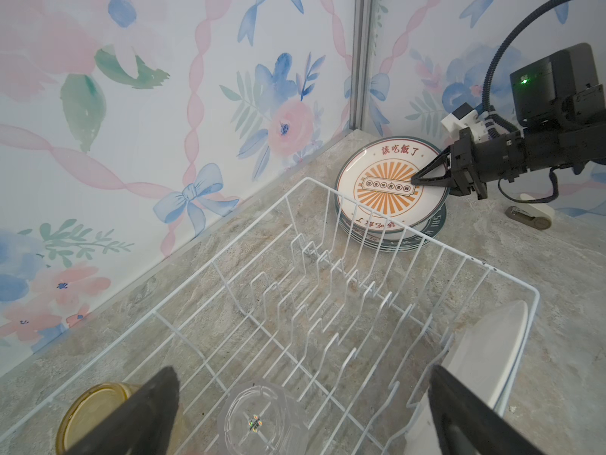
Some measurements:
What depth does the camera see the spot at <302, 22> at?
(A) 90.2 cm
(B) 160.6 cm
(C) 50.7 cm
Answer: (C)
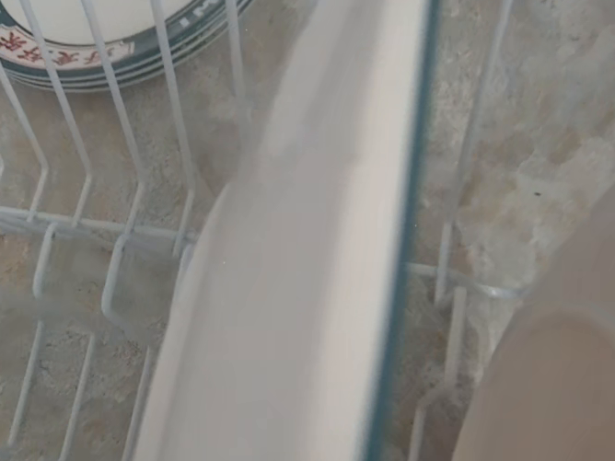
What depth does the camera see the spot at <521, 175> at?
(A) 15.1 cm
(B) 28.9 cm
Answer: (B)
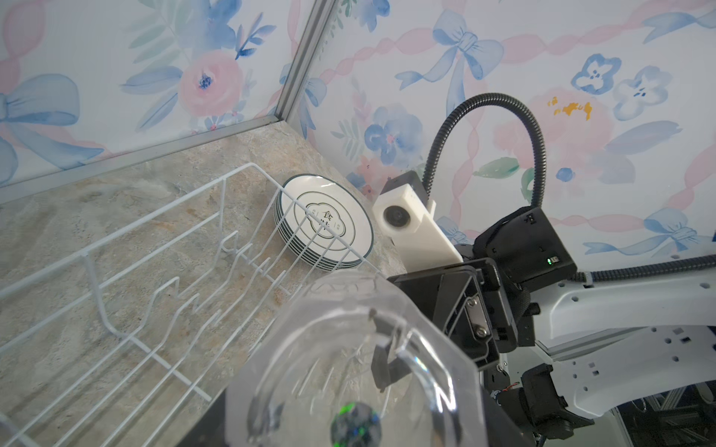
What depth does the camera see the spot at <474, 214> at?
(A) 196.4 cm
(B) 135.0 cm
(C) 92.8 cm
(D) 63.8 cm
Answer: (D)
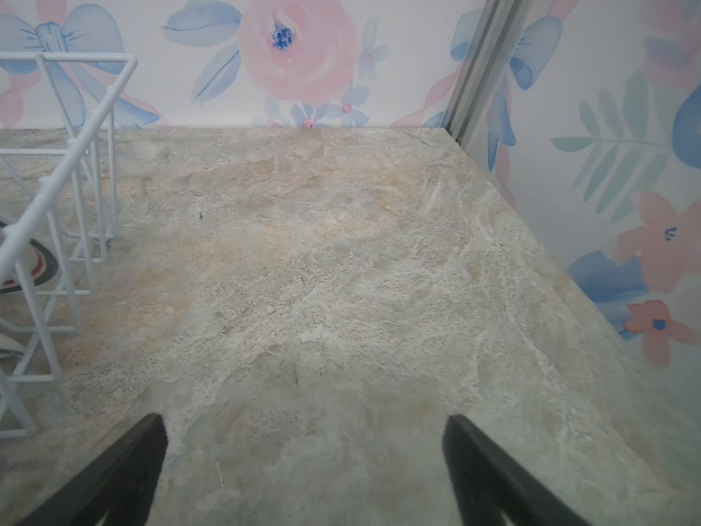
What depth does the camera see the spot at <146, 502> at?
(A) 4.2 cm
(B) 2.4 cm
(C) 1.4 cm
(D) 7.5 cm
Answer: (D)
